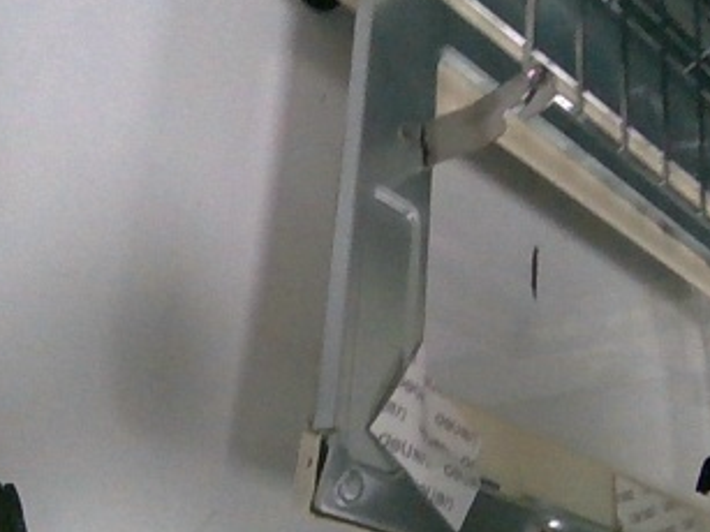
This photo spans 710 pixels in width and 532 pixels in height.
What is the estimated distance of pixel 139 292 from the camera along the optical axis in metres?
0.216

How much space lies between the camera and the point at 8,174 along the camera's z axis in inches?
7.91

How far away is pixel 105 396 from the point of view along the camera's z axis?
20.1 centimetres

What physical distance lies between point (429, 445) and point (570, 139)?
13.3cm

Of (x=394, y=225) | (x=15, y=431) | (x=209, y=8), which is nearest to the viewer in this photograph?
(x=15, y=431)

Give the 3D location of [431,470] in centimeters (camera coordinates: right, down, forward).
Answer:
(1.6, 4.5, 20.1)

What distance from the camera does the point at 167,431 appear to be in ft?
0.690

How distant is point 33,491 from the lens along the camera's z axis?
0.183 meters

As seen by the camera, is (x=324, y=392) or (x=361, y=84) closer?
(x=324, y=392)

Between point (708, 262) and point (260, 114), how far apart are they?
0.185 meters

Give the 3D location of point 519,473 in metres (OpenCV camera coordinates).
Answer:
(0.040, 0.051, 0.226)

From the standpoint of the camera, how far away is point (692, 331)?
428 mm

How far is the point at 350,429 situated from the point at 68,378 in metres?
0.062

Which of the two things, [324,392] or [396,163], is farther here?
[396,163]

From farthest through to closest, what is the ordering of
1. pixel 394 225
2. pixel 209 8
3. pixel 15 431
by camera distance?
pixel 209 8, pixel 394 225, pixel 15 431

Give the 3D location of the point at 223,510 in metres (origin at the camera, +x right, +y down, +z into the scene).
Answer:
(-0.031, 0.058, 0.215)

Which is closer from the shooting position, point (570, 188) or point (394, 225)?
point (394, 225)

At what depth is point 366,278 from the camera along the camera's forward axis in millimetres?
206

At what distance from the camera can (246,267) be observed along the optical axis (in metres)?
0.243

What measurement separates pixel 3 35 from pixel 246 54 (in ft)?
0.247

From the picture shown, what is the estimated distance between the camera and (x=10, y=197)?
0.655 feet

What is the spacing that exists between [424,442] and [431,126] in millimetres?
84

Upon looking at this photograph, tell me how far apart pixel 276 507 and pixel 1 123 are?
112mm
